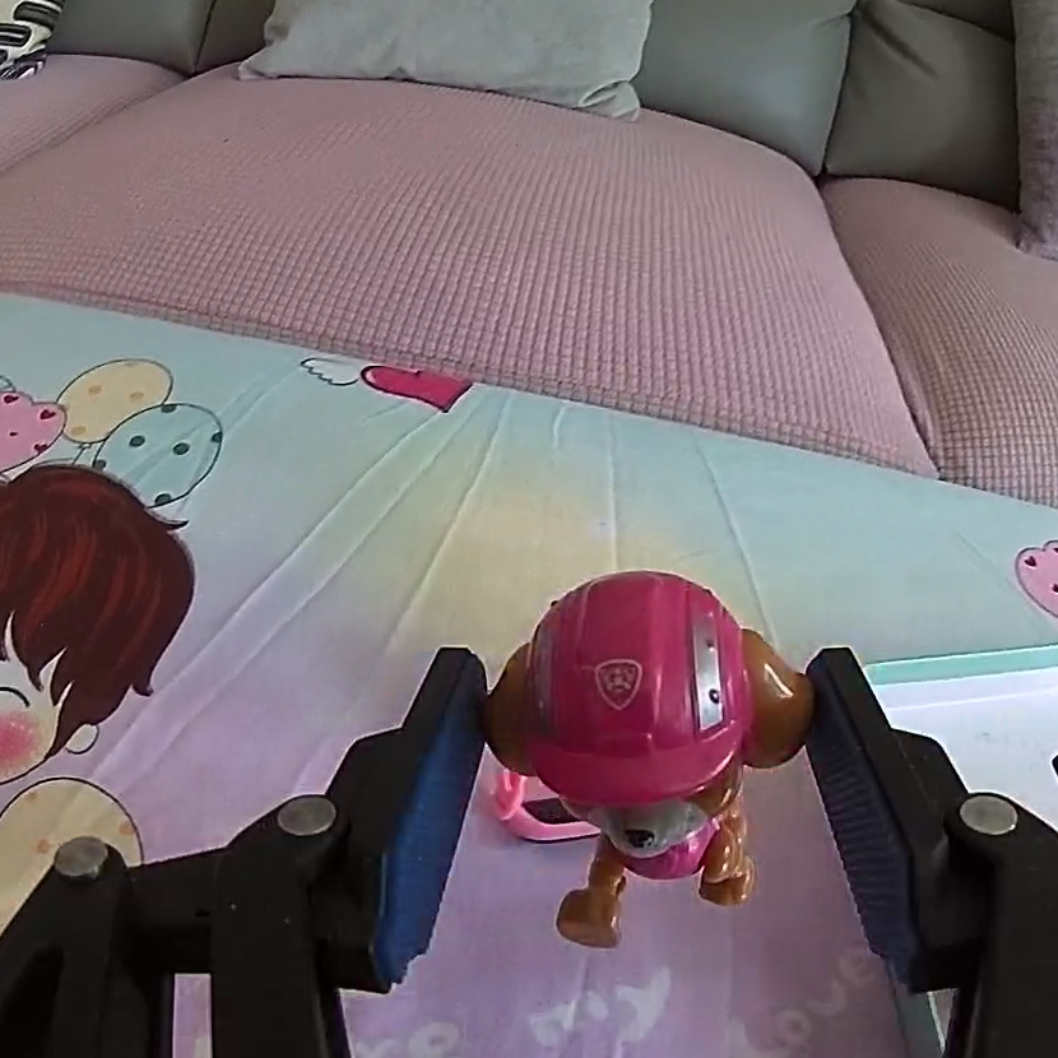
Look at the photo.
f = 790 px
Q1. How far away does the pink helmet sit from the point where this was shot?
A1. 9.6 centimetres.

Q2. What does the pink helmet measure across?
A2. Something like 2.9 centimetres.

